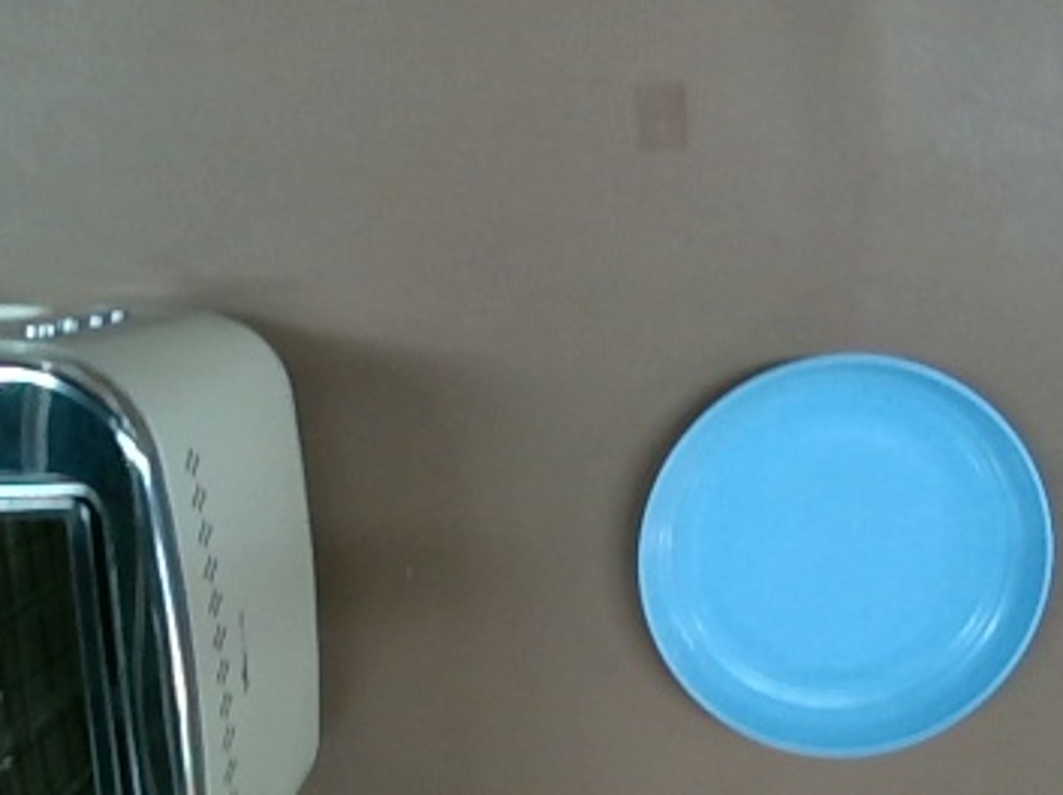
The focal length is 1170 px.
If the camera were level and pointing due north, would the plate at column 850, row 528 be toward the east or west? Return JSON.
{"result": "east"}
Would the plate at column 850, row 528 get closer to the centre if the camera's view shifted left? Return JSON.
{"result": "no"}
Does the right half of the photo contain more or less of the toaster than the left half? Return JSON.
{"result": "less"}
